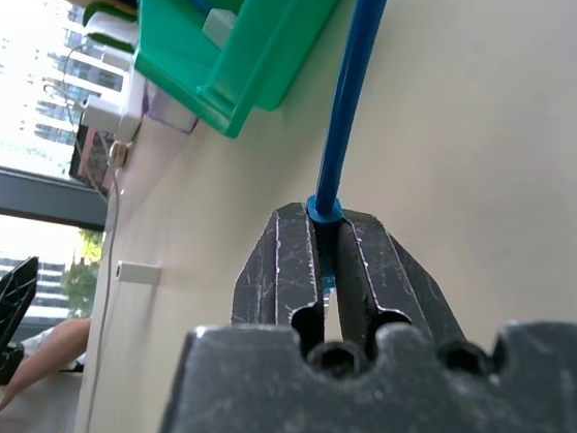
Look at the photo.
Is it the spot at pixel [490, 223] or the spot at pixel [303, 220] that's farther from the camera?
spot at pixel [490, 223]

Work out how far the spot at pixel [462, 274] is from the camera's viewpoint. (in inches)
4.4

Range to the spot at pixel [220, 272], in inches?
10.2

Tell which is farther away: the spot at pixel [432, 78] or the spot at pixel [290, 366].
spot at pixel [432, 78]

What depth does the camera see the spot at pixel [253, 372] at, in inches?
1.7

